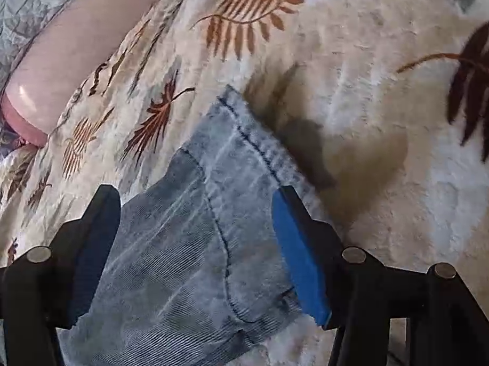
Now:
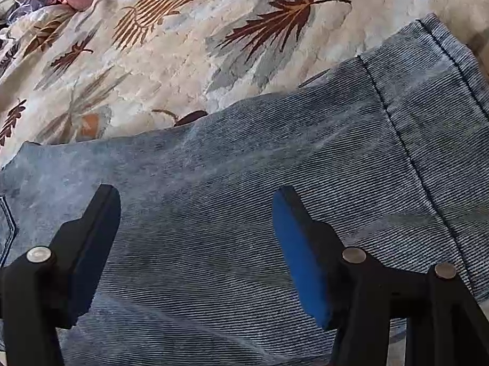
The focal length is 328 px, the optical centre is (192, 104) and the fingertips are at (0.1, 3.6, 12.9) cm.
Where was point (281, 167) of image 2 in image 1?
[141, 249]
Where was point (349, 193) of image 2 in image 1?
[176, 257]
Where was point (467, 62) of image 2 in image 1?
[246, 121]
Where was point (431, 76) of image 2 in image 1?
[228, 143]
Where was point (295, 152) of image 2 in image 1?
[151, 235]
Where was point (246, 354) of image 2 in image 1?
out of view
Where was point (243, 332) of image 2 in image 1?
[138, 364]
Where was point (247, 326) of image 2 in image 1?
[138, 360]
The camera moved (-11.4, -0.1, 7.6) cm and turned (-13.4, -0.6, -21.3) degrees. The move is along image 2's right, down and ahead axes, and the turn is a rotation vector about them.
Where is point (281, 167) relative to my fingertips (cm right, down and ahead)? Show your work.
In image 1: (141, 249)
Lens distortion: too large to triangulate
Depth by eye ≈ 17.6 cm
Right of the camera ≈ 4.9 cm
Down from the camera ≈ 3.5 cm
Offset = (right, down, depth) - fingertips = (4.9, 3.5, 17.6) - (0.1, 3.6, 12.9) = (4.8, -0.1, 4.7) cm
Between the fingers? no
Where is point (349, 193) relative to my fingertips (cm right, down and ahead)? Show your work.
In image 1: (176, 257)
Lens distortion: too large to triangulate
Depth by eye ≈ 14.6 cm
Right of the camera ≈ 7.8 cm
Down from the camera ≈ 4.4 cm
Offset = (right, down, depth) - fingertips = (7.8, 4.4, 14.6) - (0.1, 3.6, 12.9) = (7.7, 0.8, 1.7) cm
Between the fingers? no
